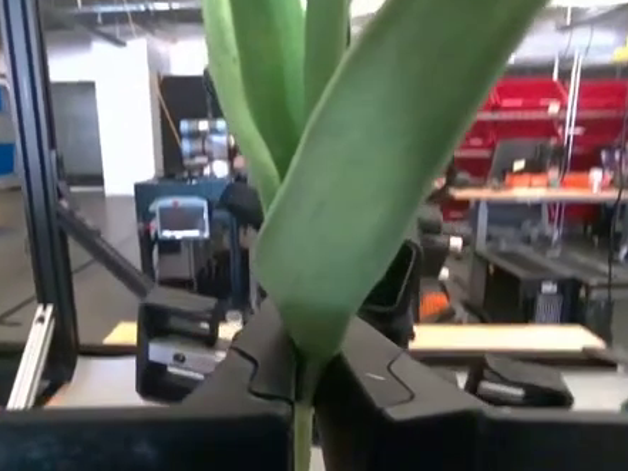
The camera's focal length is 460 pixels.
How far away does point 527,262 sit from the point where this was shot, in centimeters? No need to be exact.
233 cm.

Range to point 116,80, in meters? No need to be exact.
4.04 m.

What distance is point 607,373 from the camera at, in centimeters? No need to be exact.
60 cm.

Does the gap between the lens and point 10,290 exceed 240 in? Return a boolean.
False

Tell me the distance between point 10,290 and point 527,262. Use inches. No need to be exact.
125 in.

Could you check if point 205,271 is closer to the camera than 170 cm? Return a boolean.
False

